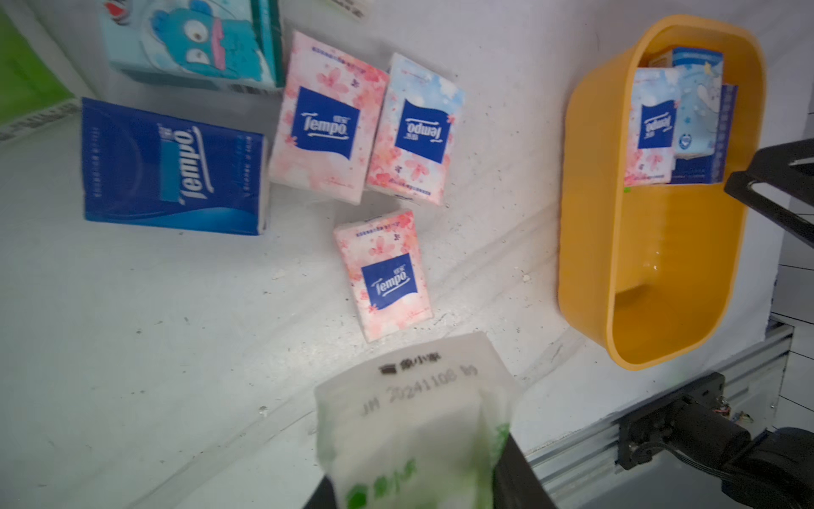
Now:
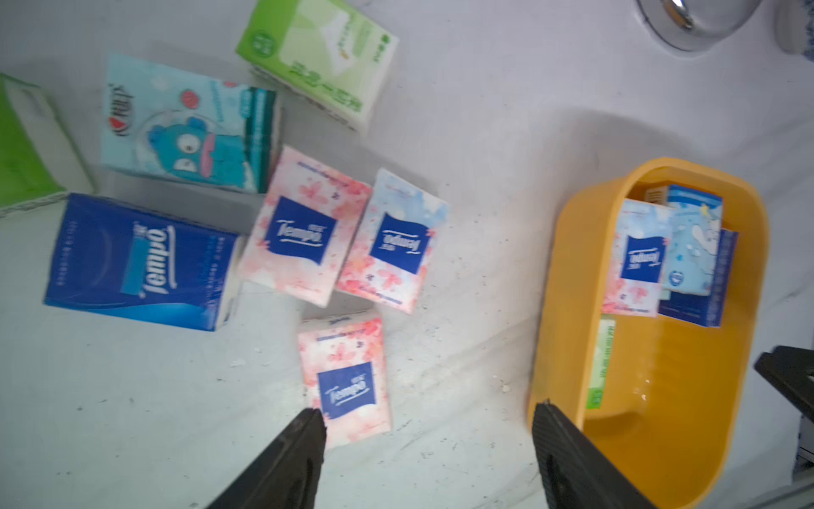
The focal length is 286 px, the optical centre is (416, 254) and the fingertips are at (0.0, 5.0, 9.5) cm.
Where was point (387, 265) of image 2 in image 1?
[413, 155]
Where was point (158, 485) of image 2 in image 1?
[227, 393]
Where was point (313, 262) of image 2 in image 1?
[343, 156]
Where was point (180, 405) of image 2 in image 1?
[233, 319]
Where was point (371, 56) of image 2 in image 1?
out of view
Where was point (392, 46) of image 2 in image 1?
out of view
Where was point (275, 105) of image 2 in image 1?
out of view
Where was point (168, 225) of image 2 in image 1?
[192, 126]
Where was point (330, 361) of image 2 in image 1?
[371, 255]
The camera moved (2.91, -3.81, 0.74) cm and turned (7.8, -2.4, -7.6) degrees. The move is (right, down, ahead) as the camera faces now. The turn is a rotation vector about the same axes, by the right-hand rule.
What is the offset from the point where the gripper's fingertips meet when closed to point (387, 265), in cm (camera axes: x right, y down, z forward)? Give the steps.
Same point in image 1: (413, 155)
Lens distortion: small, but non-square pixels can throw off triangulation
Depth ≈ 16.9 cm
Right of the camera = (x - centre x) · depth / focal length = (387 - 416) · 16.9 / 286 = -1.7 cm
Down from the camera = (y - centre y) · depth / focal length = (265 - 254) · 16.9 / 286 = 0.6 cm
From the fingertips = (right, down, depth) - fingertips = (-1.7, 0.6, 16.9) - (0.0, 5.0, 9.5) = (-1.7, -4.4, 7.4) cm
Between the fingers? no
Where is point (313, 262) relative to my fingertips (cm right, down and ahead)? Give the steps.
Same point in image 1: (343, 156)
Lens distortion: small, but non-square pixels can throw off triangulation
Depth ≈ 15.9 cm
Right of the camera = (x - centre x) · depth / focal length = (313 - 416) · 15.9 / 286 = -5.7 cm
Down from the camera = (y - centre y) · depth / focal length = (262 - 254) · 15.9 / 286 = 0.4 cm
From the fingertips = (right, down, depth) - fingertips = (-5.7, 0.4, 15.9) - (0.0, 5.0, 9.5) = (-5.7, -4.6, 6.4) cm
Between the fingers? no
